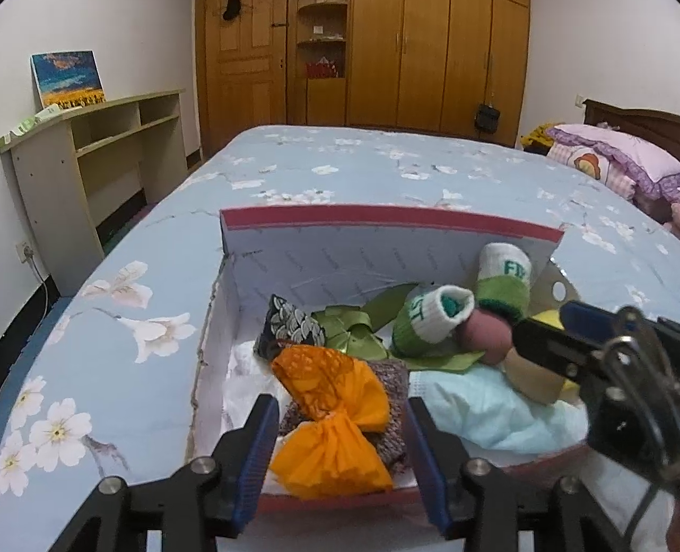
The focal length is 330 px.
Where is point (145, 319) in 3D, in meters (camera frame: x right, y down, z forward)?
(-0.172, 0.033, 0.249)

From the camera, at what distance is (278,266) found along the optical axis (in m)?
0.240

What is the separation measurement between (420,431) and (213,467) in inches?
2.48

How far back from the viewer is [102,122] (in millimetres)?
1149

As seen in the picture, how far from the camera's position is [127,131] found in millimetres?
1149

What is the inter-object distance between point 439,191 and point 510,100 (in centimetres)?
275.1

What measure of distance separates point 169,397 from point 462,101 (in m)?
3.026

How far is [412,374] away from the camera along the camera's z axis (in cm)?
19.2

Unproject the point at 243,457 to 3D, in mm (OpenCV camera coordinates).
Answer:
(-27, 49, 76)

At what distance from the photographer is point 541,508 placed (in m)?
0.055

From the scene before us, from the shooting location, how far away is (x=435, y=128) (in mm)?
2582

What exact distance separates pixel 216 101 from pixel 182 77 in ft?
1.720

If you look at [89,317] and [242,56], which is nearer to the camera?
[89,317]

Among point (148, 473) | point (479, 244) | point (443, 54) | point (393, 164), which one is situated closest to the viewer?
point (148, 473)

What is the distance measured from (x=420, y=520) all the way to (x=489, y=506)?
0.381 feet

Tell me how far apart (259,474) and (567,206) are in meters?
0.849

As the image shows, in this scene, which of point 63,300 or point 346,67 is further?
point 346,67

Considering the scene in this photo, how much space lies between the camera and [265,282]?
24.7cm

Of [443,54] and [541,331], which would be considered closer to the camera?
[541,331]

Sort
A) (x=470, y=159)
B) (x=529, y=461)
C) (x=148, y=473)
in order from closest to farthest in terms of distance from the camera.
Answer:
(x=529, y=461) → (x=148, y=473) → (x=470, y=159)

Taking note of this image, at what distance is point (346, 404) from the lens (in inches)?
5.06

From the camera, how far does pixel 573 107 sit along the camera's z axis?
1.773 m

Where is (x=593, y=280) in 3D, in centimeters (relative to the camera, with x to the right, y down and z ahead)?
(36.1, -0.8, 36.1)
